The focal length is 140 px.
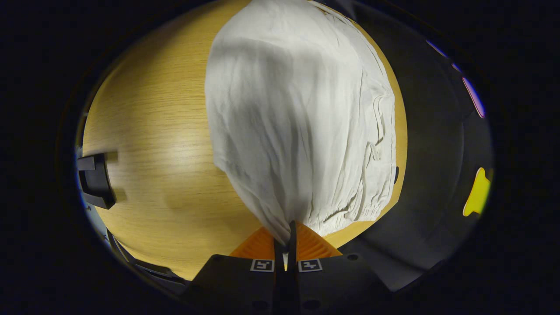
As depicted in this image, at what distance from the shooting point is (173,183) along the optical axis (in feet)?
0.331

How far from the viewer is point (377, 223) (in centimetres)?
37.9

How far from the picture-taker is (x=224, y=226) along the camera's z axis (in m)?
0.127

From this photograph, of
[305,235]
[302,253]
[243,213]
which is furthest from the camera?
[243,213]

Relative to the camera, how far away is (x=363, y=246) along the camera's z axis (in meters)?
0.356

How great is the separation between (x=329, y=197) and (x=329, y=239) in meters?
0.117

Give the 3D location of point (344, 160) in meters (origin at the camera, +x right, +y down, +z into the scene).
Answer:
(0.086, 0.000, 0.174)

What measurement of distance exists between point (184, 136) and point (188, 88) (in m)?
0.052

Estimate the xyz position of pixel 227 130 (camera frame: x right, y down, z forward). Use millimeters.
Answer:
(-47, -31, 114)

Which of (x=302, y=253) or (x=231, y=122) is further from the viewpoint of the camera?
(x=231, y=122)

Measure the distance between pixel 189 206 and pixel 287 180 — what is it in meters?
0.105

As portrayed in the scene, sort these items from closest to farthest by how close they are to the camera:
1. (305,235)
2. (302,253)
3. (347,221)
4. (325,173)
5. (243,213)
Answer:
(302,253) < (305,235) < (243,213) < (325,173) < (347,221)

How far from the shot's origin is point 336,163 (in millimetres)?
166

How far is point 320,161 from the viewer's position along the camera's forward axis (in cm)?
15.7

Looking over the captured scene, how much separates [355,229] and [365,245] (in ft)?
0.836

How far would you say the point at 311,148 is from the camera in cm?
14.9

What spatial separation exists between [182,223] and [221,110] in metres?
0.136

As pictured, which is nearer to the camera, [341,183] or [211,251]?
[211,251]

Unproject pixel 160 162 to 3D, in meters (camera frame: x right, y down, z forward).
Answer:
(-0.109, 0.002, 0.093)

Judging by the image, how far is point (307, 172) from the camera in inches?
5.92

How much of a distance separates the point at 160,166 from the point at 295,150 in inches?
5.33

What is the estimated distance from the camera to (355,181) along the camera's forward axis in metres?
0.191

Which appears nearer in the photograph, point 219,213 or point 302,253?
point 302,253
